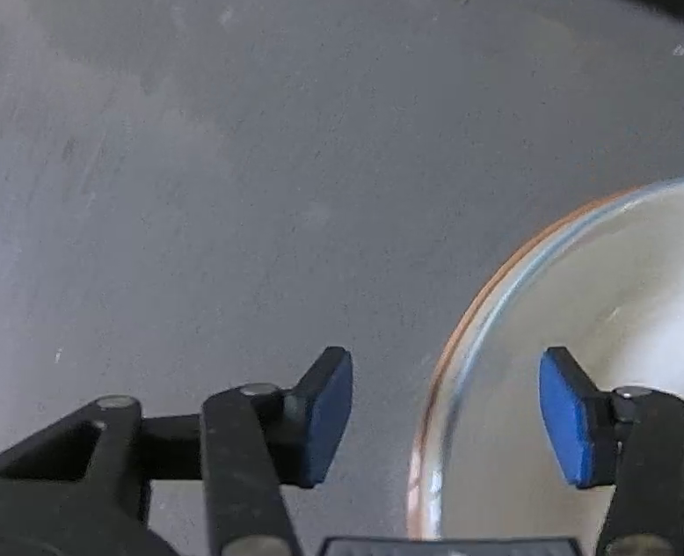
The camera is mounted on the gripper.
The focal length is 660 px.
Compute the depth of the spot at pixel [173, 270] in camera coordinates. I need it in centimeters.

I'd say 23.4 cm.

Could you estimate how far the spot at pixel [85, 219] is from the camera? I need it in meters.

Around 0.240 m.

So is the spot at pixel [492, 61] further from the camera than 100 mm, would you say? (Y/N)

Y

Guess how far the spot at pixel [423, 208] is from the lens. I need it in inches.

I'd estimate 9.5 in.

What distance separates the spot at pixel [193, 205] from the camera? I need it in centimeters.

The spot at pixel [193, 205] sits about 24.2 cm away.

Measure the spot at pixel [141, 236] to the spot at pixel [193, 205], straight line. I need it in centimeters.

2.3 cm or so.

